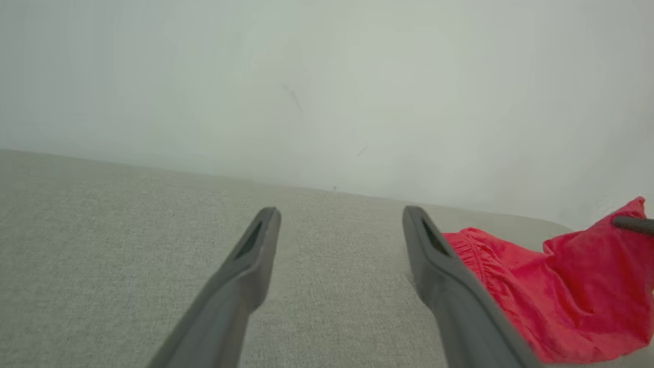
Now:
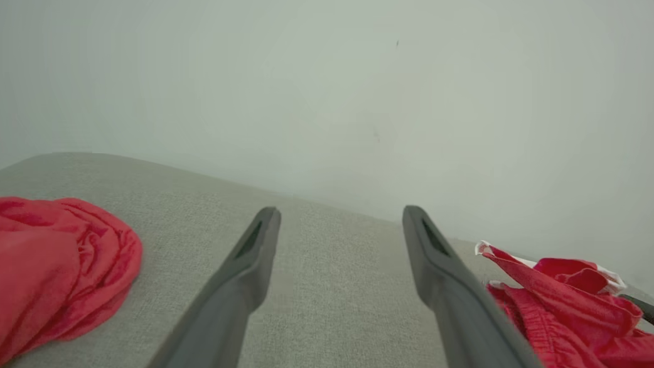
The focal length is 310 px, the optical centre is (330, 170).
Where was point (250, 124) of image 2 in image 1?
[145, 95]
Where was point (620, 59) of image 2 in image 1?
[538, 2]
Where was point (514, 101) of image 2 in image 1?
[439, 51]
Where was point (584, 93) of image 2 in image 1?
[505, 39]
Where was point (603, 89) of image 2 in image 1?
[523, 34]
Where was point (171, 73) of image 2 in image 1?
[32, 38]
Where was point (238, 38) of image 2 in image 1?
out of view
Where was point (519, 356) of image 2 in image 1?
on the gripper
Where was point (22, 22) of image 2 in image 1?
out of view
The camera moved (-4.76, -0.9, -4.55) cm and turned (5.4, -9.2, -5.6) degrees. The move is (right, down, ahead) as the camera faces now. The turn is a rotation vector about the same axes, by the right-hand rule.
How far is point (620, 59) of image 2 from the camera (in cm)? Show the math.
In image 1: (538, 2)
Lens distortion: too large to triangulate
Estimated depth ≈ 56.7 cm
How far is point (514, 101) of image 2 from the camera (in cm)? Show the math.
In image 1: (439, 51)
Lens distortion: small
Without the rotation = (439, 51) rotated by (-5.4, 9.2, 5.6) degrees = (505, 90)
Shift in y = 90 − 101 = -11 px
Pixels from centre = 90 − 170 = -80 px
Depth = (focal length × move down − pixels from centre × move ahead) / shift = (310 × (-0.9) − (-80) × (-4.55)) / (-11) = (-279 − 364) / (-11) = -643 / (-11) = 58.5 cm
